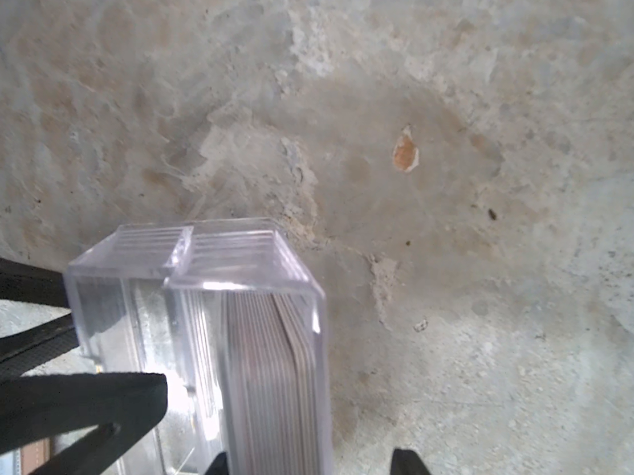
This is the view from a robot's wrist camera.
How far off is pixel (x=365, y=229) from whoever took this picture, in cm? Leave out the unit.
13.2
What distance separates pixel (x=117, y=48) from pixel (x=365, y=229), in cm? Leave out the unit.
10.3
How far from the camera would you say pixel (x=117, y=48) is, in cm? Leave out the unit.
13.3
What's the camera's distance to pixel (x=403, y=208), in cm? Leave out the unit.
12.8
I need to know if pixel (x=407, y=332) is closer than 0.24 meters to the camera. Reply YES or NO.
YES
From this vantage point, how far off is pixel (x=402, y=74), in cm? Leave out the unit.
12.1
